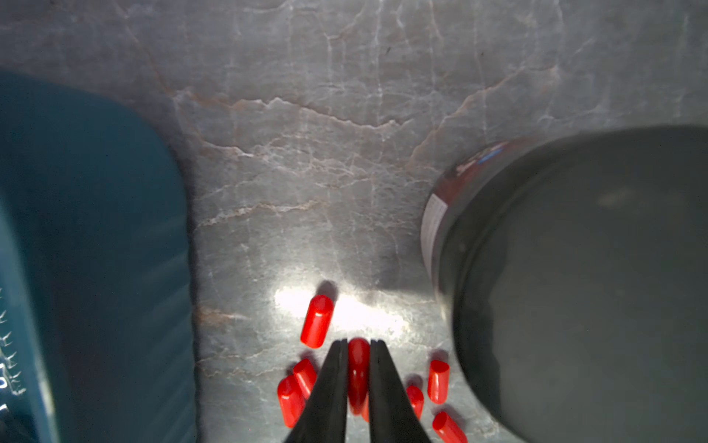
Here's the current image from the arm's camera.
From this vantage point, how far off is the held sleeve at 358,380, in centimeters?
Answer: around 8.2 centimeters
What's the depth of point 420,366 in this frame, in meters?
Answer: around 0.122 meters
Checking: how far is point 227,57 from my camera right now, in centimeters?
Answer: around 10.3 centimeters
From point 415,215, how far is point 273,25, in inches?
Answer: around 3.6 inches
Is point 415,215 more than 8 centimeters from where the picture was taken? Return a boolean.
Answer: true
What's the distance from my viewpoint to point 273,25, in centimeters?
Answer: around 9.9 centimeters
